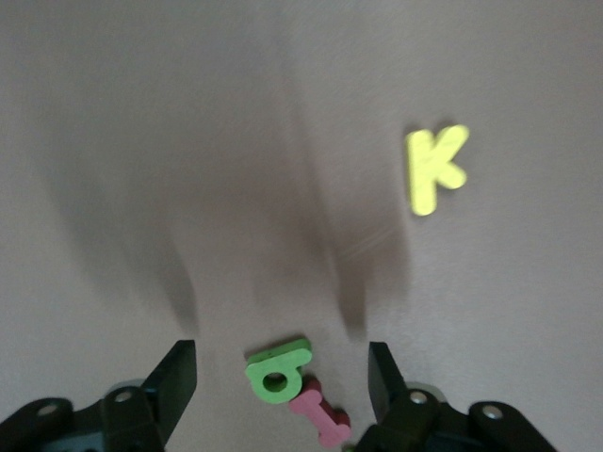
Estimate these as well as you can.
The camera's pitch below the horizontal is 77°.
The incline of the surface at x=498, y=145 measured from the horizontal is 0°.
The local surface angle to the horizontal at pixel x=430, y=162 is 3°.
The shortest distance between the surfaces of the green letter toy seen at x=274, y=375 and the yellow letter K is 7.4 cm.
